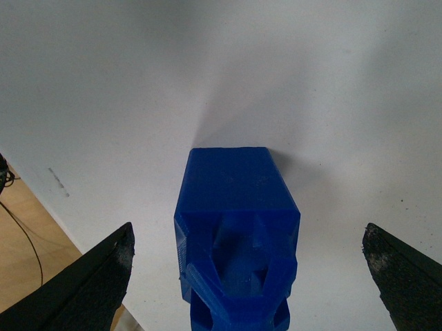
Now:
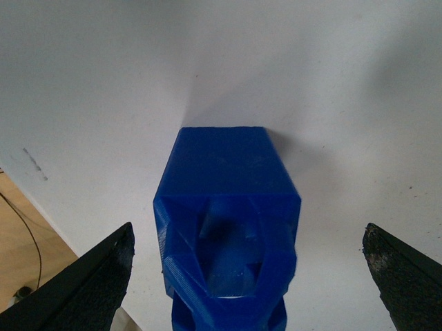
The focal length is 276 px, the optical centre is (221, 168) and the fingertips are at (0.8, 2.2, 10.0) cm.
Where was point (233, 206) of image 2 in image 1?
[241, 220]
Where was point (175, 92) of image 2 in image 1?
[187, 117]
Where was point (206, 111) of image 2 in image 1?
[215, 133]
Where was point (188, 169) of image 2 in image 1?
[201, 187]
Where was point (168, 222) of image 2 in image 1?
[187, 234]
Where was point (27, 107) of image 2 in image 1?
[54, 132]
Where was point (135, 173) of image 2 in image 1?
[150, 189]
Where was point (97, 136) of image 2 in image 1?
[116, 157]
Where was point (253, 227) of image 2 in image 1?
[259, 238]
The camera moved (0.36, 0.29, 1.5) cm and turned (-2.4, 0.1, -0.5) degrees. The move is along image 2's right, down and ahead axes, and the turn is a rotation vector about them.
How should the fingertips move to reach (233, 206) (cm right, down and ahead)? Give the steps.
Same point in image 1: (241, 220)
Lens distortion: small
Without the rotation = (241, 220) rotated by (2.4, -0.1, 0.5) degrees = (240, 208)
Shift in x = 240 − 233 = 7 px, too small to triangulate
Depth by eye ≈ 8.6 cm
Right of the camera = (x − centre x) × depth ÷ focal length = (233 − 221) × 8.6 ÷ 276 = 0.4 cm
Down from the camera = (y − centre y) × depth ÷ focal length = (206 − 168) × 8.6 ÷ 276 = 1.2 cm
From the fingertips = (right, down, depth) − fingertips = (0.4, 1.2, 8.6) − (0.8, 2.2, 10.0) = (-0.4, -1.0, -1.4) cm
Between the fingers? maybe
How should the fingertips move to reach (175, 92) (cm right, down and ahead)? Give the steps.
Same point in image 1: (187, 117)
Lens distortion: small
Without the rotation = (187, 117) rotated by (2.4, -0.1, 0.5) degrees = (187, 105)
Shift in y = 105 − 92 = 13 px
Pixels from centre = 105 − 168 = -63 px
Depth = (focal length × move down − pixels from centre × move ahead) ÷ shift = (276 × 0.29 − (-63) × 1.5) ÷ 13 = (80.04 − (-94.5)) ÷ 13 = 174.54 ÷ 13 = 13.4 cm
Right of the camera = (x − centre x) × depth ÷ focal length = (175 − 221) × 13.4 ÷ 276 = -2.2 cm
Down from the camera = (y − centre y) × depth ÷ focal length = (92 − 168) × 13.4 ÷ 276 = -3.7 cm
From the fingertips = (right, down, depth) − fingertips = (-2.2, -3.7, 13.4) − (0.8, 2.2, 10.0) = (-3.0, -5.9, 3.4) cm
Between the fingers? no
